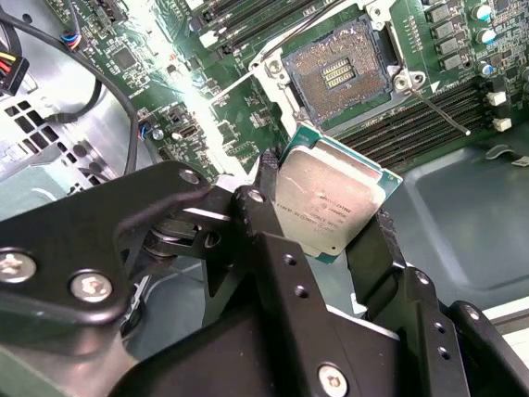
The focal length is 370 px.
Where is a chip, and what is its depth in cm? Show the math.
Pixel: (326, 198)
Endpoints: (278, 172), (366, 222)
Apparent size = √((366 - 278)² + (222 - 172)²) = 101 px
True size ≈ 4.2 cm
Distance = focal length · true size / apparent size = 370 · 4.2 / 101 = 15.4 cm
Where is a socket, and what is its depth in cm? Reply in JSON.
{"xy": [335, 75], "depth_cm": 24.3}
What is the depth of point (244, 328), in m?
0.074
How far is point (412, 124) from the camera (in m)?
0.262
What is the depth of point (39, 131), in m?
0.260
